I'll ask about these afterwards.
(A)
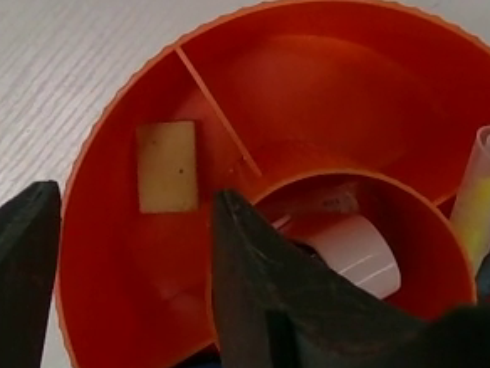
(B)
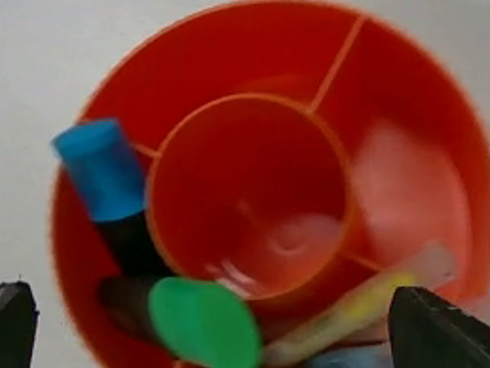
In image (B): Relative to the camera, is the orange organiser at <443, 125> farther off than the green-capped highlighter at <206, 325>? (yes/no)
Yes.
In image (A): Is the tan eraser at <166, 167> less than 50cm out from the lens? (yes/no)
Yes.
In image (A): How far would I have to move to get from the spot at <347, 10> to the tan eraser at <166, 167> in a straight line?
Around 8.7cm.
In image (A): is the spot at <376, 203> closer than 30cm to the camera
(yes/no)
Yes.
